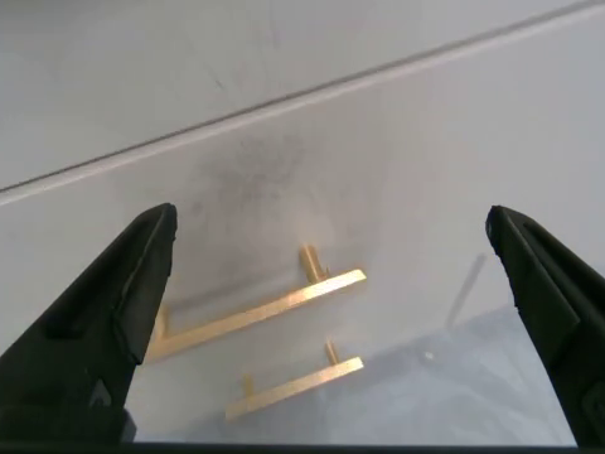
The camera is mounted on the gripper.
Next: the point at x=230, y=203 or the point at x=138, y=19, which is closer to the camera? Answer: the point at x=138, y=19
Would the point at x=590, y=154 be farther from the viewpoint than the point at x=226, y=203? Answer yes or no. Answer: yes
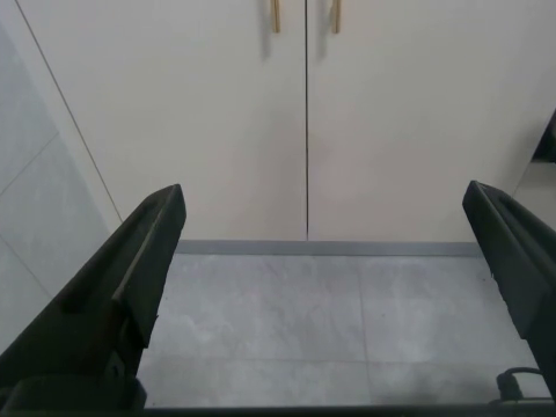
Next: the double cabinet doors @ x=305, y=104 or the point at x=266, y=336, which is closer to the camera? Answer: the double cabinet doors @ x=305, y=104
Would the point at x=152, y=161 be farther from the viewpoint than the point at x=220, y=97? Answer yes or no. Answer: yes
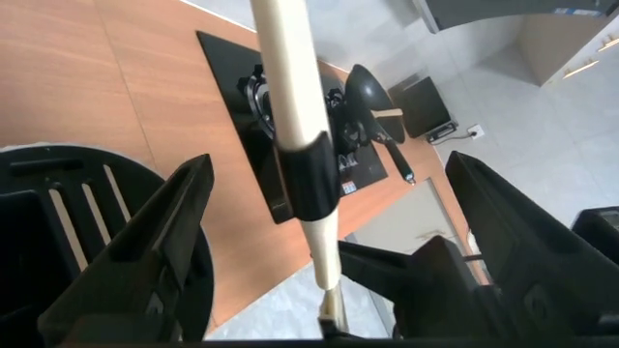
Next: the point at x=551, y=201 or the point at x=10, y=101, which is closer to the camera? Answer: the point at x=10, y=101
